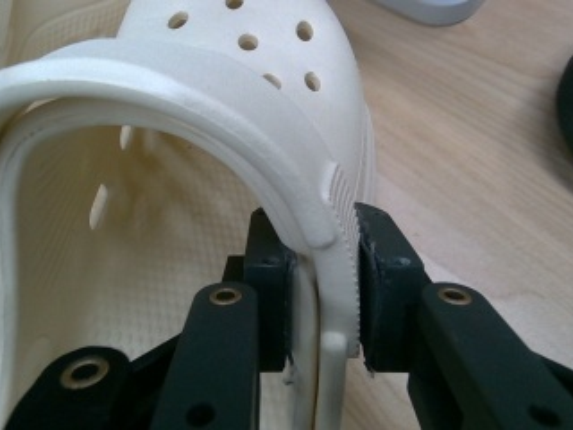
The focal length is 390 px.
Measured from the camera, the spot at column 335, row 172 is 8.3 cm away.
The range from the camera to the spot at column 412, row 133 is 18.6 cm.
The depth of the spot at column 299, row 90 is 12.0 cm.
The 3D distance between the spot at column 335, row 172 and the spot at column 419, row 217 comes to 10.0 cm.
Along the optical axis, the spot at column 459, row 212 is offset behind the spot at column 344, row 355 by 8.6 cm.
